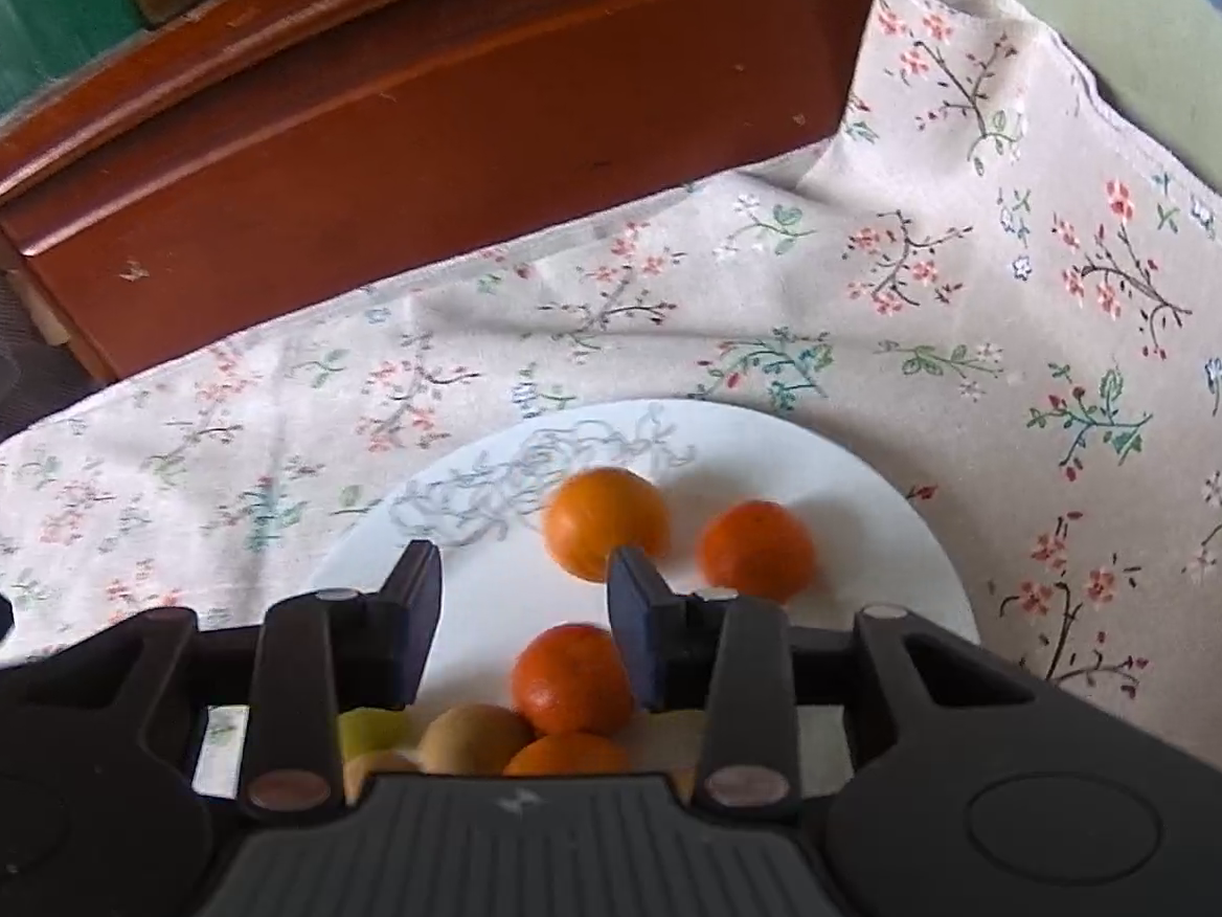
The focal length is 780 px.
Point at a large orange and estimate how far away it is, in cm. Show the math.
Location: (604, 519)
Edge pixels: (545, 546), (661, 495)
Apparent span = sqrt((661 - 545)**2 + (546 - 495)**2) = 127 px
True span ~ 3.4 cm
Distance from the camera = focal length * true span / apparent span = 780 * 3.4 / 127 = 20.9 cm
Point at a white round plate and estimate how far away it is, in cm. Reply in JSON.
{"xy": [856, 508], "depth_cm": 19.9}
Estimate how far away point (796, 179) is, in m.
0.31
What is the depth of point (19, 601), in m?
0.32
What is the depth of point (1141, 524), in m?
0.17
